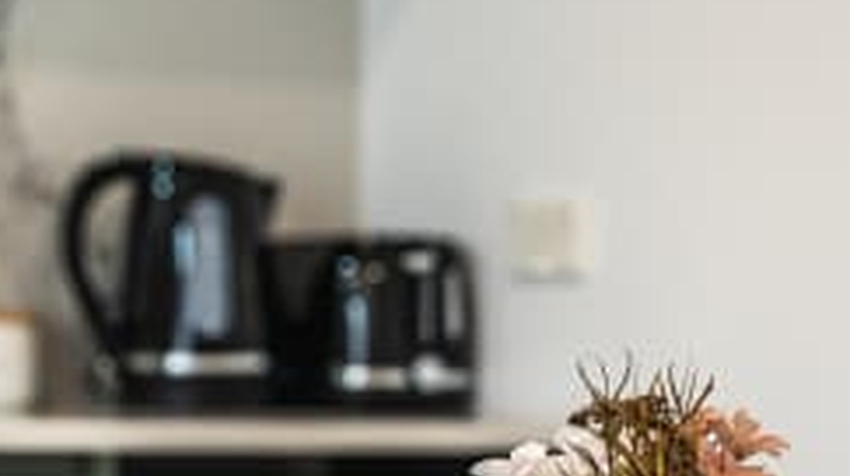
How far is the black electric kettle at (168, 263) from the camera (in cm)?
305.1
